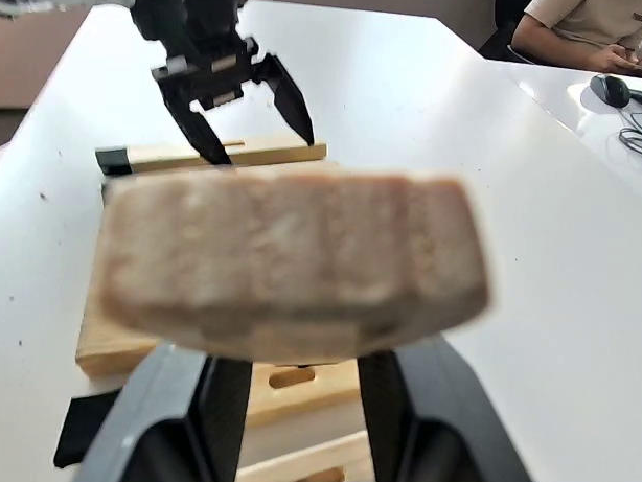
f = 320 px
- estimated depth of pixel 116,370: 19.4 centimetres
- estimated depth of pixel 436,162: 42.7 centimetres
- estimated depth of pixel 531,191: 41.6 centimetres
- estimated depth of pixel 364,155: 41.3 centimetres
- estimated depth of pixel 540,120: 55.9 centimetres
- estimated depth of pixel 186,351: 6.4 centimetres
